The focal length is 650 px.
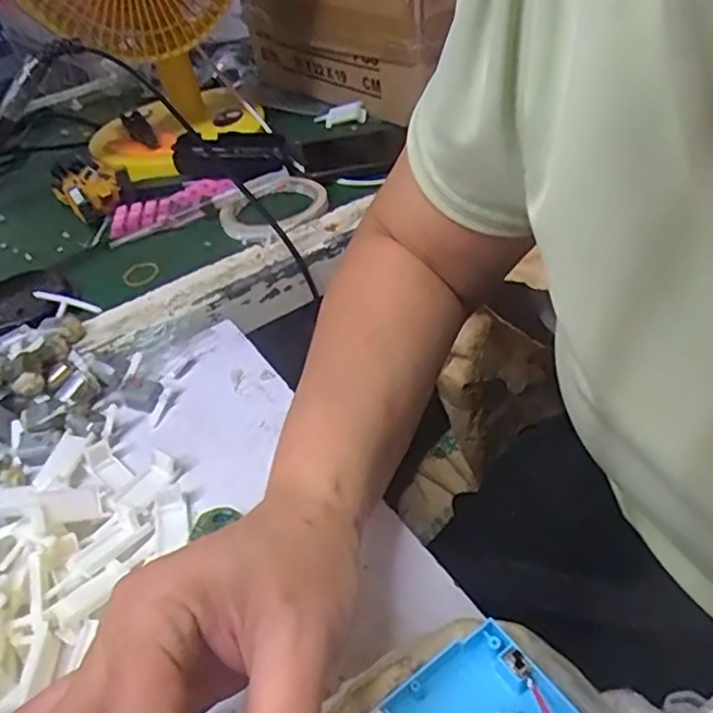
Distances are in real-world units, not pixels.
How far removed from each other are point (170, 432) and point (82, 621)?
131 mm

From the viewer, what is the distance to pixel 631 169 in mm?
236

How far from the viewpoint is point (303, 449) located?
10.70 inches

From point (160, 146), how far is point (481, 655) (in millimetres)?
589

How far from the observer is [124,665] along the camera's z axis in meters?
0.178

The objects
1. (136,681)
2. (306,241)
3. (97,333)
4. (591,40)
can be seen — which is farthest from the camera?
(306,241)

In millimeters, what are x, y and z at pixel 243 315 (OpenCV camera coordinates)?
(-89, -32, 516)

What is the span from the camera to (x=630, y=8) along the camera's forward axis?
22.4 cm

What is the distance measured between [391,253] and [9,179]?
54.5cm

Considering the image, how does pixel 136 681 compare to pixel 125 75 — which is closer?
pixel 136 681

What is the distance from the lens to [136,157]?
65.6 centimetres

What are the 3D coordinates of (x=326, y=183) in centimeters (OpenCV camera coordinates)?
(-2.8, -16.4, 62.1)

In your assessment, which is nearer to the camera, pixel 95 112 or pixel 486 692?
pixel 486 692

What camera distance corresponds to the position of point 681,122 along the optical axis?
21.6 centimetres

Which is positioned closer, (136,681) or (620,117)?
(136,681)

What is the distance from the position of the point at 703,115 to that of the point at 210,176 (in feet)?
1.756

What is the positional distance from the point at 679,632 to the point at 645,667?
2.4 cm

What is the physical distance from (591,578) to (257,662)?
226mm

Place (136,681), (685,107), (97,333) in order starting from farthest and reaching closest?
(97,333) > (685,107) > (136,681)

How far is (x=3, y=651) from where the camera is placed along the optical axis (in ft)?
1.028

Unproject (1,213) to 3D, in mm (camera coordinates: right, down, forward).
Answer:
(-361, -146, 665)

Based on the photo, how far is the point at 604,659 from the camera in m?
0.335

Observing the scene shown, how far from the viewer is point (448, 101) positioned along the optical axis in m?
0.300
